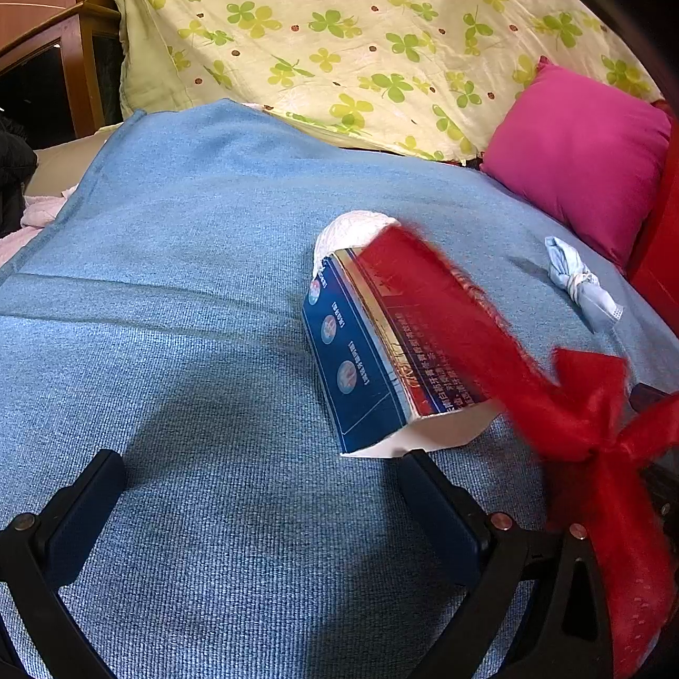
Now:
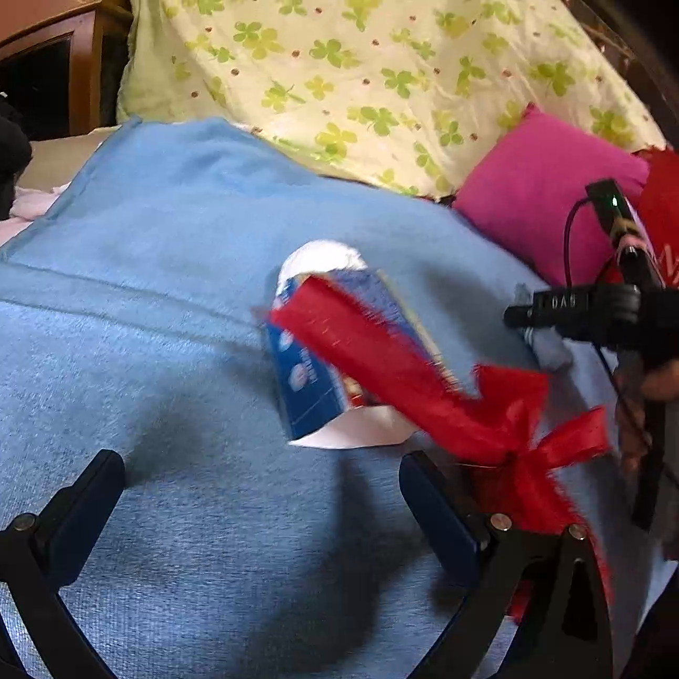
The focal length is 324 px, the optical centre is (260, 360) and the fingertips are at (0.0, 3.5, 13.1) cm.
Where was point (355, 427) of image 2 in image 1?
[417, 433]
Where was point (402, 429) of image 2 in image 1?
[471, 430]
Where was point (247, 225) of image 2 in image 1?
[270, 204]
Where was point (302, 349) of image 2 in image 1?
[350, 343]
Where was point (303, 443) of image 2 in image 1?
[357, 455]
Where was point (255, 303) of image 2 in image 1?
[289, 289]
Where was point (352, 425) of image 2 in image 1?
[414, 432]
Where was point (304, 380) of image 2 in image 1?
[355, 381]
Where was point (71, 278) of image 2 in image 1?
[83, 282]
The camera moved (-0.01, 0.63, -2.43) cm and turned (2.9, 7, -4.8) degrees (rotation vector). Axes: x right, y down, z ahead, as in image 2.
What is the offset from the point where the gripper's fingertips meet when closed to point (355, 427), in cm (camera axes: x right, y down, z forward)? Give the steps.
In image 1: (417, 433)
Lens distortion: too large to triangulate
Depth ≈ 11.9 cm
Right of the camera ≈ 3.6 cm
Down from the camera ≈ 2.6 cm
From the fingertips = (right, down, depth) − fingertips = (3.6, 2.6, 11.9) − (0.0, 3.5, 13.1) = (3.6, -0.9, -1.2) cm
Between the fingers? maybe
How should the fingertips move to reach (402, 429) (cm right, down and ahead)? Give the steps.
In image 1: (471, 430)
Lens distortion: too large to triangulate
Depth ≈ 12.7 cm
Right of the camera ≈ 6.1 cm
Down from the camera ≈ 3.0 cm
From the fingertips = (right, down, depth) − fingertips = (6.1, 3.0, 12.7) − (0.0, 3.5, 13.1) = (6.1, -0.5, -0.4) cm
Between the fingers? no
